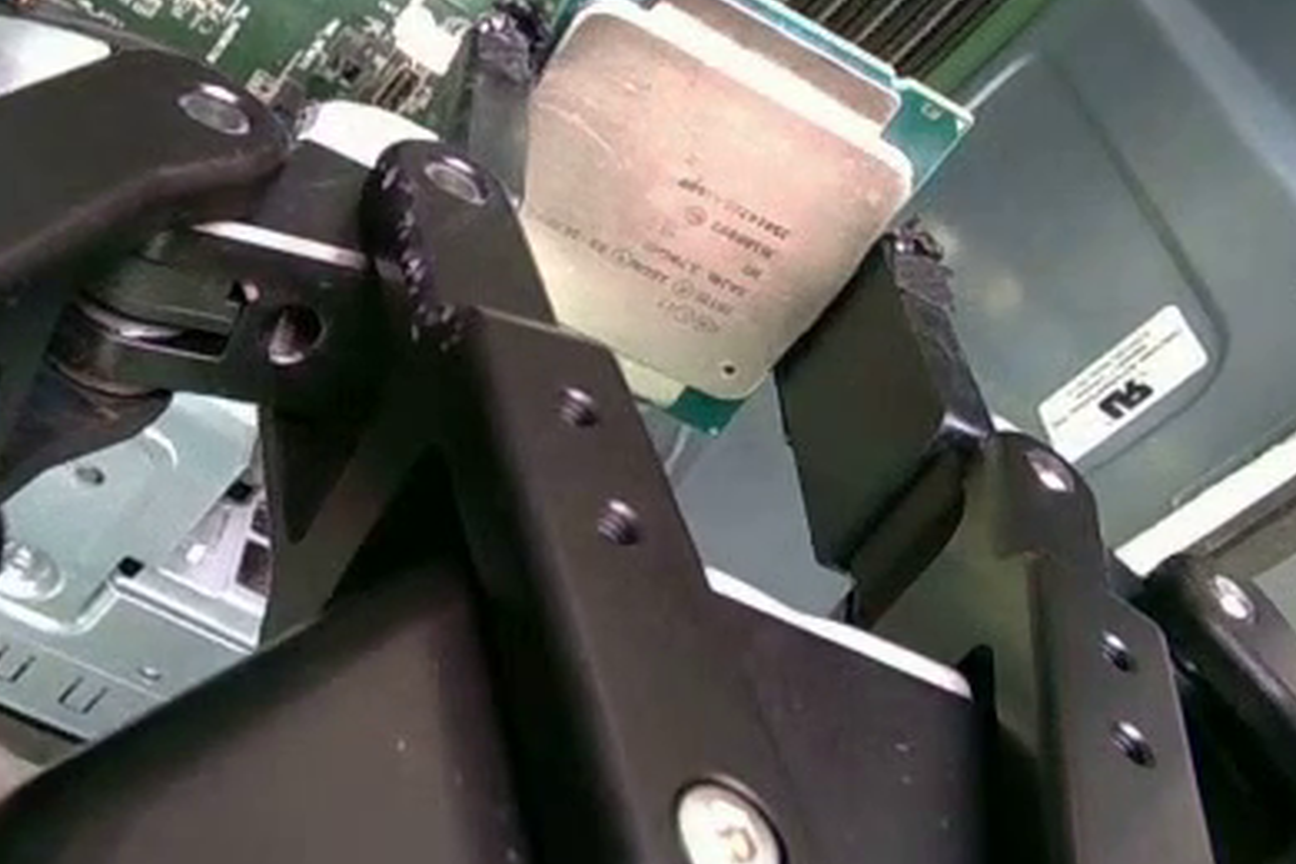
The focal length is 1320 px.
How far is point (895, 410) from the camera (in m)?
0.136
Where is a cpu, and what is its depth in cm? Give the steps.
Pixel: (716, 187)
Edge pixels: (530, 95), (846, 277)
Apparent size = sqrt((846 - 530)^2 + (277 - 95)^2) = 365 px
Physical size ≈ 4.2 cm
Depth = focal length * physical size / apparent size = 1320 * 4.2 / 365 = 15.2 cm
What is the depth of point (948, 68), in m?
0.308
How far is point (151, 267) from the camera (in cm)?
10.1
